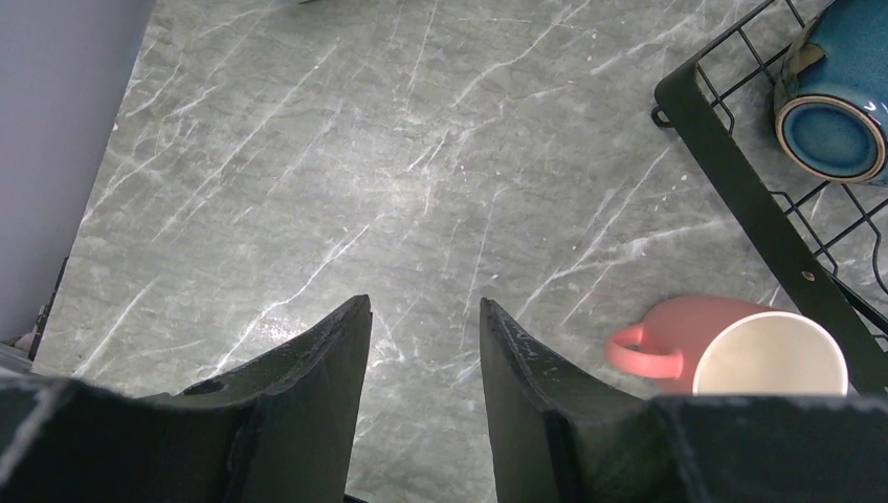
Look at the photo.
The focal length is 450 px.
Input: With the gripper at the image centre, which of its sides is more likely to bump the pink mug at x=729, y=355, right or left?
Output: right
Input: Which side of the smaller mug at x=830, y=89 do I nudge, left or right, so it ends up closer to the middle of the image?
Output: right
